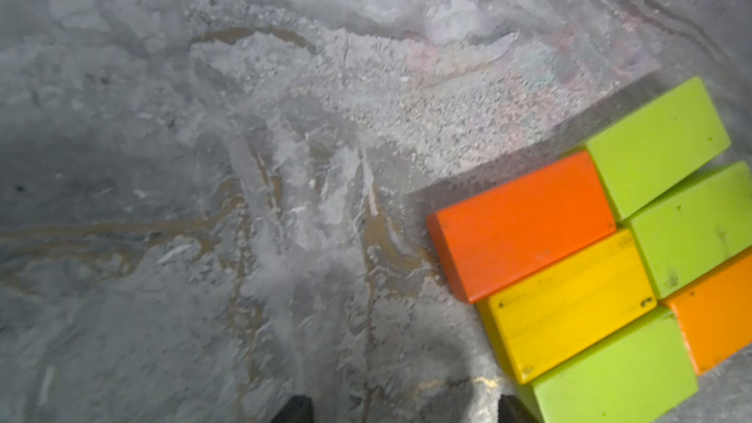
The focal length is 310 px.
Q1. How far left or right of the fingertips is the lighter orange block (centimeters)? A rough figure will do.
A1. 12 cm right

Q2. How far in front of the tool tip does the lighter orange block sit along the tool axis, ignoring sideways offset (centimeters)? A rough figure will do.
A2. 3 cm

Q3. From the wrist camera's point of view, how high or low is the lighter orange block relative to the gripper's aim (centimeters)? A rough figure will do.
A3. 2 cm up

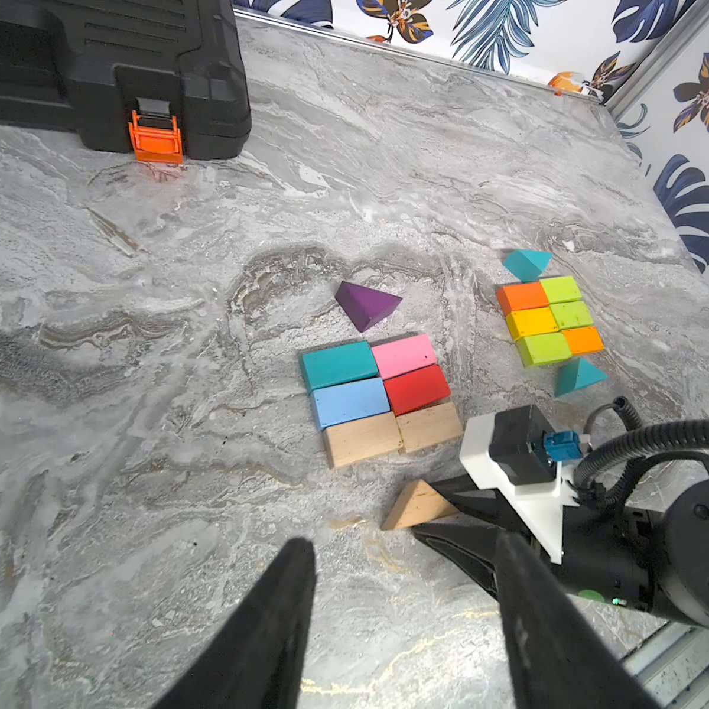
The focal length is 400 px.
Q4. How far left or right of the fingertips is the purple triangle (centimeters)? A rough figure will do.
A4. 4 cm left

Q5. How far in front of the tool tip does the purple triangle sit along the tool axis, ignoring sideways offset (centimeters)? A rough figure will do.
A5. 28 cm

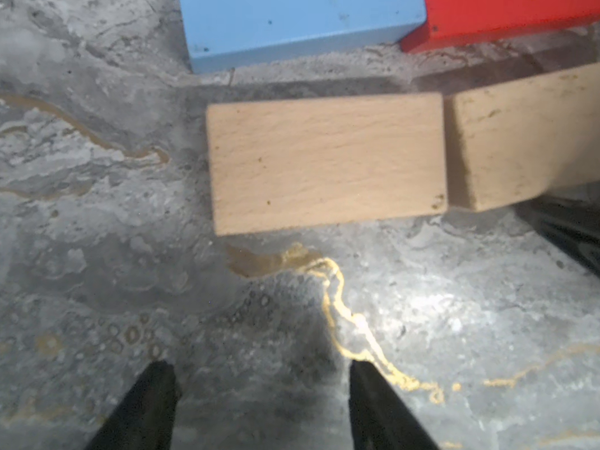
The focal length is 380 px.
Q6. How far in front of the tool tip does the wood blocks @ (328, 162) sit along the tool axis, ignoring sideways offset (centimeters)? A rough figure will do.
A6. 2 cm

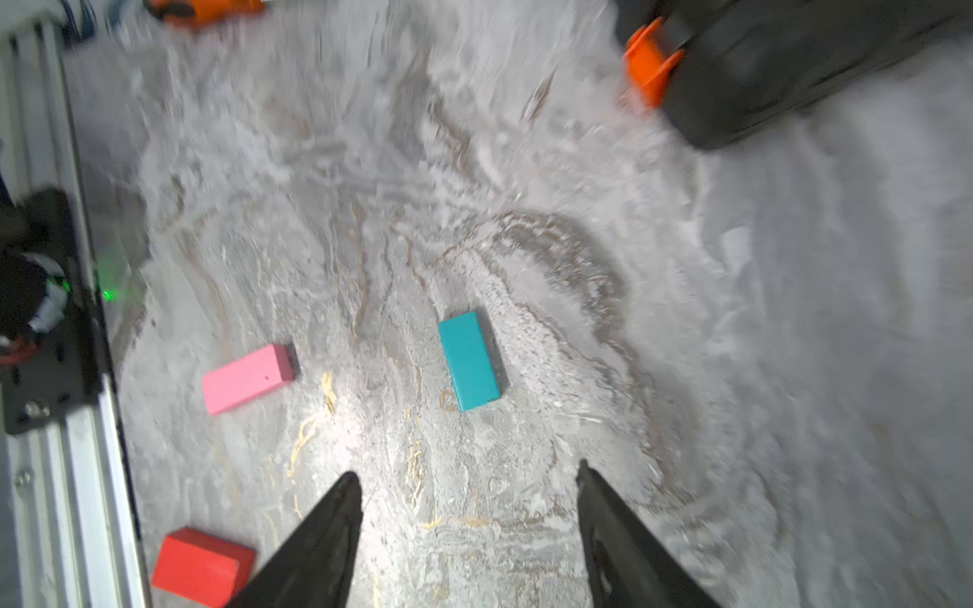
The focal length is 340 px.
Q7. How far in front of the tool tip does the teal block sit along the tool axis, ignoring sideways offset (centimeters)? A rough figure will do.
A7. 13 cm

